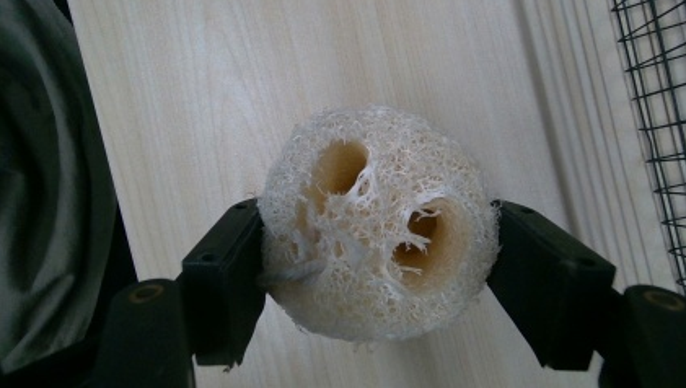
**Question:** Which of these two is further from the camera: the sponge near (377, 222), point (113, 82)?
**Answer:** point (113, 82)

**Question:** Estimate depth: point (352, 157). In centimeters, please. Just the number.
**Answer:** 7.7

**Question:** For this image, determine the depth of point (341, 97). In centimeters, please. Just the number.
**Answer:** 16.5

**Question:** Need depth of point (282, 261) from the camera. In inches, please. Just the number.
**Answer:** 3.0

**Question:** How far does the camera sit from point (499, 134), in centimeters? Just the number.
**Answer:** 15.8

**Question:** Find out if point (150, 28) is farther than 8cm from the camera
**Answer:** Yes

